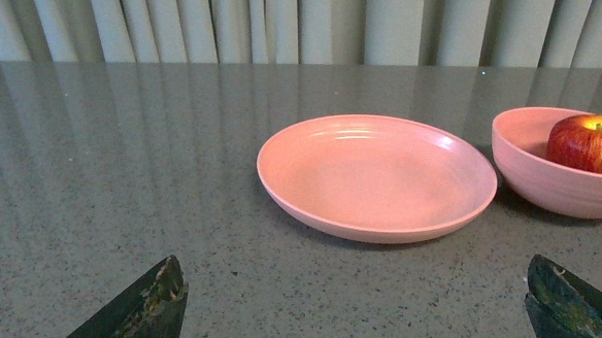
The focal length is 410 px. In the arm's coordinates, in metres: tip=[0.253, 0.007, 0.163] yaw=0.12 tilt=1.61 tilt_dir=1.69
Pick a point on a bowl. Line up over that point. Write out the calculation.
Bowl: pixel (559, 183)
Where the gripper would land: below the picture
Gap right in the picture ~ 0.169 m
Gap up in the picture ~ 0.172 m
Picture right, in the arm's axes = (cos(yaw), sin(yaw)) = (cos(0.12), sin(0.12)) = (0.993, 0.120)
Picture up, in the arm's axes = (-sin(yaw), cos(yaw)) = (-0.120, 0.993)
Move = gap right * picture right + gap up * picture up = 0.169 * (0.993, 0.120) + 0.172 * (-0.120, 0.993) = (0.147, 0.191) m
New position = tip + move = (0.253, 0.007) + (0.147, 0.191) = (0.400, 0.198) m
Length of the move = sqrt(0.147**2 + 0.191**2) = 0.241 m
Lined up before the move (within 0.02 m)? 0.241 >= 0.02, so no
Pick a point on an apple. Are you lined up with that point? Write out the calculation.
Apple: pixel (598, 144)
Where the gripper would land: below the picture
Gap right in the picture ~ 0.210 m
Gap up in the picture ~ 0.202 m
Picture right, in the arm's axes = (cos(yaw), sin(yaw)) = (cos(0.12), sin(0.12)) = (0.993, 0.120)
Picture up, in the arm's axes = (-sin(yaw), cos(yaw)) = (-0.120, 0.993)
Move = gap right * picture right + gap up * picture up = 0.210 * (0.993, 0.120) + 0.202 * (-0.120, 0.993) = (0.184, 0.226) m
New position = tip + move = (0.253, 0.007) + (0.184, 0.226) = (0.437, 0.233) m
Length of the move = sqrt(0.184**2 + 0.226**2) = 0.291 m
Lined up (within 0.02 m)? 0.291 >= 0.02, so no
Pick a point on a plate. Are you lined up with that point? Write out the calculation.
Plate: pixel (375, 179)
Where the gripper would land: below the picture
Gap right in the picture ~ 0.052 m
Gap up in the picture ~ 0.240 m
Picture right, in the arm's axes = (cos(yaw), sin(yaw)) = (cos(0.12), sin(0.12)) = (0.993, 0.120)
Picture up, in the arm's axes = (-sin(yaw), cos(yaw)) = (-0.120, 0.993)
Move = gap right * picture right + gap up * picture up = 0.052 * (0.993, 0.120) + 0.240 * (-0.120, 0.993) = (0.023, 0.245) m
New position = tip + move = (0.253, 0.007) + (0.023, 0.245) = (0.276, 0.252) m
Length of the move = sqrt(0.023**2 + 0.245**2) = 0.246 m
Lined up (within 0.02 m)? 0.246 >= 0.02, so no
